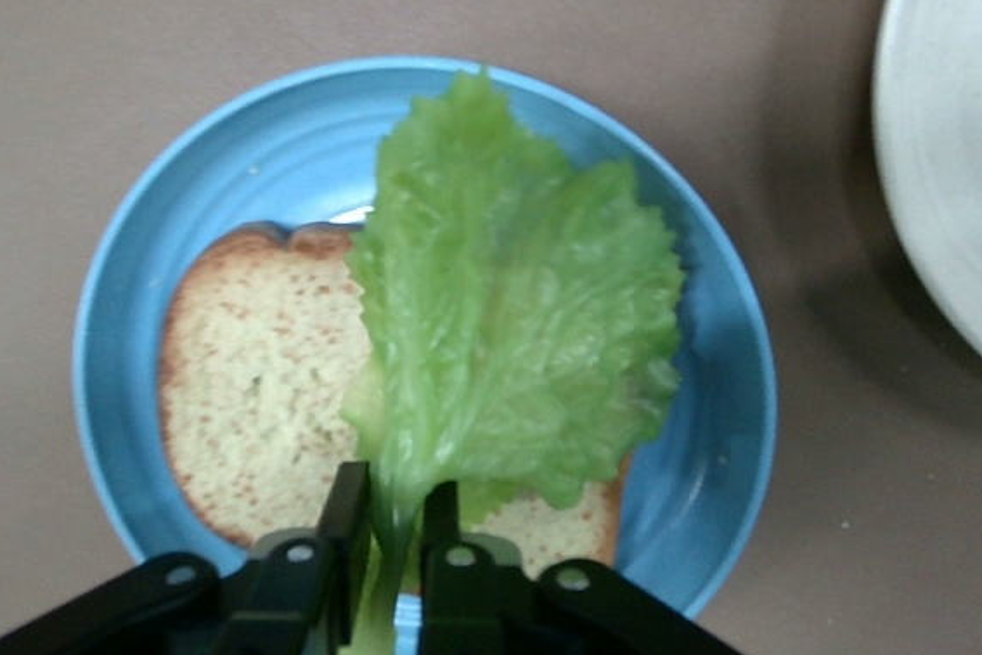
Someone told to hand over the right one of the green lettuce leaf at [508, 312] and the bread at [258, 382], as seen in this photo, gives the green lettuce leaf at [508, 312]. Was that wrong?
(a) yes
(b) no
Answer: (b)
Would the claim 'the bread at [258, 382] sits to the left of the green lettuce leaf at [508, 312] from the camera's view' be a mistake?
(a) yes
(b) no
Answer: (b)
